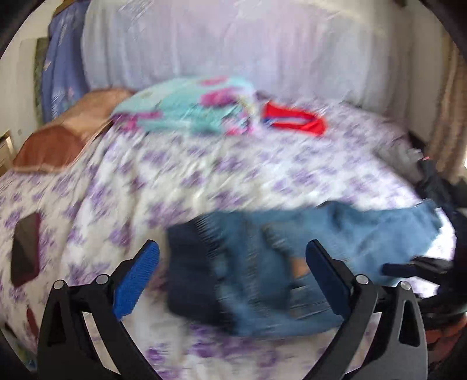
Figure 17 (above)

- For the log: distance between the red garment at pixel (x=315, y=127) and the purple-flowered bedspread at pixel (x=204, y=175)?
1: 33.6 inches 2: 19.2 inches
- 2
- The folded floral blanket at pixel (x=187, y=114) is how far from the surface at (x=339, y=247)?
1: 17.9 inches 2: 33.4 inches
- 1
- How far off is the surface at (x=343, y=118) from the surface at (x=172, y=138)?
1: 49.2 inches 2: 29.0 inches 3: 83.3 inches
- 2
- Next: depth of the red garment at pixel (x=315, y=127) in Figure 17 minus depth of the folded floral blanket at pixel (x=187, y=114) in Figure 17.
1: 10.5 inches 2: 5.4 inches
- 2
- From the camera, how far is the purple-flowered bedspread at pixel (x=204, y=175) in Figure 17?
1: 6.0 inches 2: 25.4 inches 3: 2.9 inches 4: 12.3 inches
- 4
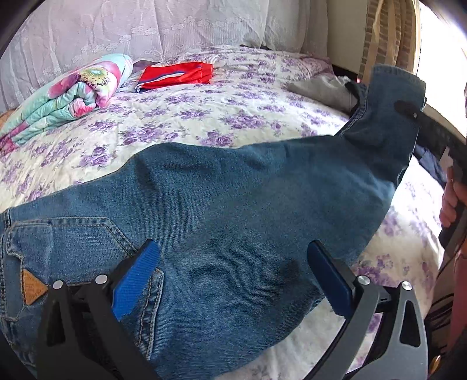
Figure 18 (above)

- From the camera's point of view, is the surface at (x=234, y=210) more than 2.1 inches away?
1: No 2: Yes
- 2
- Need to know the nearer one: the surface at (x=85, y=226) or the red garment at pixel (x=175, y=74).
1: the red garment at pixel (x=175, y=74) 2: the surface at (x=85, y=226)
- 2
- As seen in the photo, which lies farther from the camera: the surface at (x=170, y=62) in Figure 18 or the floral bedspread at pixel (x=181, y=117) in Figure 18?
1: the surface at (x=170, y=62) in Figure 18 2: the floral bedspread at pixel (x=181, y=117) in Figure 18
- 1
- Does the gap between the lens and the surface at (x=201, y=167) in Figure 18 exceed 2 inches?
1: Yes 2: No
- 1
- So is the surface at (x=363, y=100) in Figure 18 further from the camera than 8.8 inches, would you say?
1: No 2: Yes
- 2
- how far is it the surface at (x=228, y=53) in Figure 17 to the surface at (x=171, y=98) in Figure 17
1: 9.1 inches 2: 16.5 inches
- 2
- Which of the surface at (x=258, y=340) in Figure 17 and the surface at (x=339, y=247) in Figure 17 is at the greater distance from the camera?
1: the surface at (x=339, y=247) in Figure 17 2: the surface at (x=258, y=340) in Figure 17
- 1
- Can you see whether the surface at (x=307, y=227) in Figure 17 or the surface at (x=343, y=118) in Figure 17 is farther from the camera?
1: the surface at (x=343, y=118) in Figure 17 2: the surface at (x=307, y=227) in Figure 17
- 1
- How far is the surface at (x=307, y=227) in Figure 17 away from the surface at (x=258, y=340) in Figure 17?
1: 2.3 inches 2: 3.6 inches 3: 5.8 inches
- 3
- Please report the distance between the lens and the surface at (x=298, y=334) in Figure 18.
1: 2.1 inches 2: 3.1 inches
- 2
